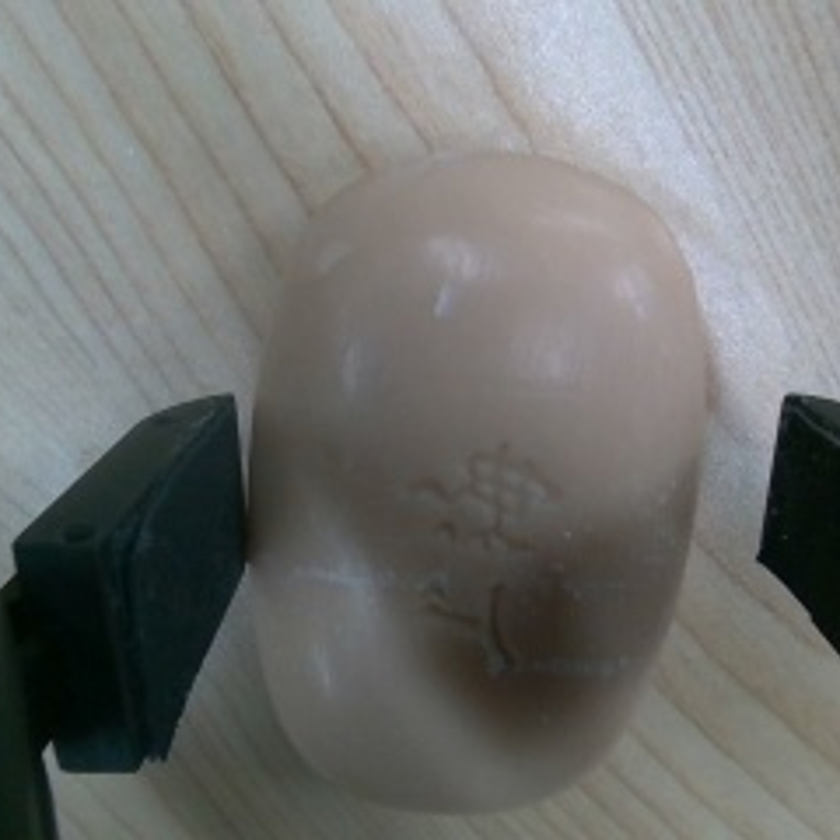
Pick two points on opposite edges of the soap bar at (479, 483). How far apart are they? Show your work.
True span ≈ 5.0 cm
Edge pixels: (253, 483), (698, 483)
Span in the image = 698 - 253 = 445 px
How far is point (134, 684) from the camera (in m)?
0.065
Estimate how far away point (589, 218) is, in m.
0.078
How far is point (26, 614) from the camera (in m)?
0.064
